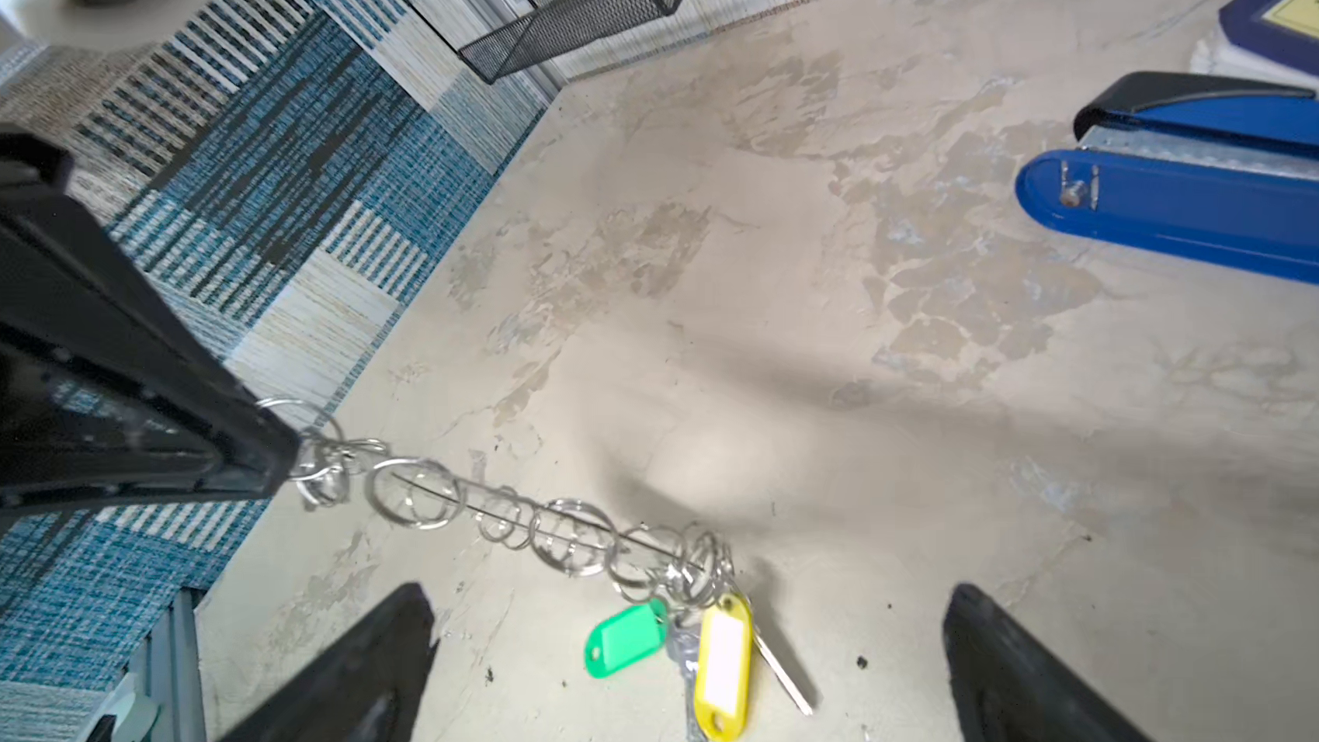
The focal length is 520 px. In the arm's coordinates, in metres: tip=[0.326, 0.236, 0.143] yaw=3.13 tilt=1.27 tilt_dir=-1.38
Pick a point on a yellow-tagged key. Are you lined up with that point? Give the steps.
Yellow-tagged key: at (724, 660)
Going straight down, the gripper lands at: (893, 714)
Gap right in the image: about -0.054 m
Gap up in the image: about 0.018 m
Image right, in the arm's axes = (cos(yaw), sin(yaw)) = (cos(3.13), sin(3.13)) = (-1.000, 0.012)
Image up, in the arm's axes = (-sin(yaw), cos(yaw)) = (-0.012, -1.000)
Move = gap right * image right + gap up * image up = -0.054 * (-1.000, 0.012) + 0.018 * (-0.012, -1.000) = (0.054, -0.019) m
Goal = tip + move = (0.326, 0.236) + (0.054, -0.019) = (0.380, 0.217) m
Length of the move = sqrt(0.054^2 + (-0.019)^2) = 0.057 m
Lined up (within 0.02 m)? 0.057 >= 0.02, so no
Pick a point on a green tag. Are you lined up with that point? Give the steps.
Green tag: at (626, 637)
Going straight down, the gripper lands at: (893, 714)
Gap right in the image: about -0.106 m
Gap up in the image: about 0.033 m
Image right, in the arm's axes = (cos(yaw), sin(yaw)) = (cos(3.13), sin(3.13)) = (-1.000, 0.012)
Image up, in the arm's axes = (-sin(yaw), cos(yaw)) = (-0.012, -1.000)
Move = gap right * image right + gap up * image up = -0.106 * (-1.000, 0.012) + 0.033 * (-0.012, -1.000) = (0.106, -0.034) m
Goal = tip + move = (0.326, 0.236) + (0.106, -0.034) = (0.432, 0.202) m
Length of the move = sqrt(0.106^2 + (-0.034)^2) = 0.111 m
Lined up (within 0.02 m)? 0.111 >= 0.02, so no
